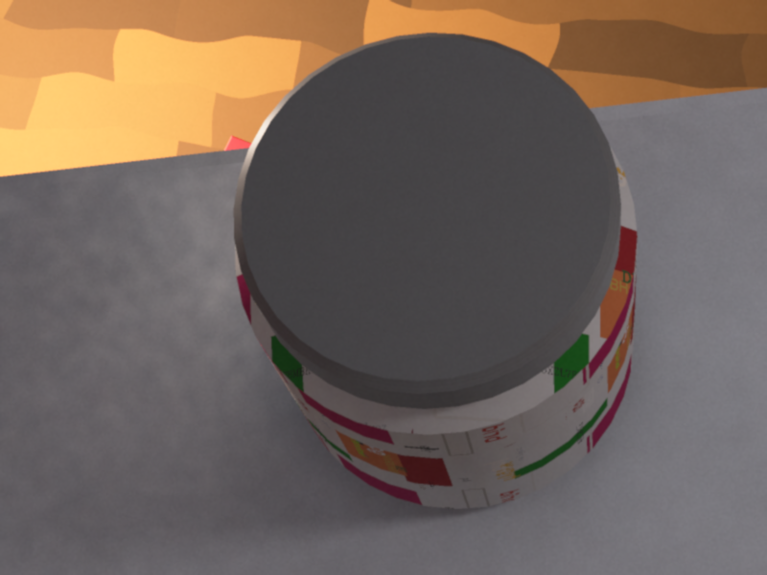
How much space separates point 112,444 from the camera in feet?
1.454

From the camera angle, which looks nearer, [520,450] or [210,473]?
[520,450]

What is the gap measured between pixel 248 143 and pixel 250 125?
0.111 metres

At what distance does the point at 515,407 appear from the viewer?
0.354 meters

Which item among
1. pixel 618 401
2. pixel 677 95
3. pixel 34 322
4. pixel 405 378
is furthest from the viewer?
pixel 677 95

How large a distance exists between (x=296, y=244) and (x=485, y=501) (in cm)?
9.6

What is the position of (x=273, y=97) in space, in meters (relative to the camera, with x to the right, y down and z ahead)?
(-0.061, -0.106, 0.984)

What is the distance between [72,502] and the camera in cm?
43.9

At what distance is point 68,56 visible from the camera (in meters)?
1.009

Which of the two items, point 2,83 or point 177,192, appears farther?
point 2,83

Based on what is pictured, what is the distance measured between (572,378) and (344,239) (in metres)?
0.054

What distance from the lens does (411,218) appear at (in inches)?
13.81

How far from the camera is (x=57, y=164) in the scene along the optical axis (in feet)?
3.236

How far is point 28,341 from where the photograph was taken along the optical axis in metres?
0.455

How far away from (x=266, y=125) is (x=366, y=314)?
0.156 ft

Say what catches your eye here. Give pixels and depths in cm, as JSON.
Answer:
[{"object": "jar", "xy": [441, 266], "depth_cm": 34.6}]

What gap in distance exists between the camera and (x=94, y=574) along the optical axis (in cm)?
43.2

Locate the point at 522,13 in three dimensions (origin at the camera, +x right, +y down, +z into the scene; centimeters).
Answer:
(7.7, -15.3, 98.2)
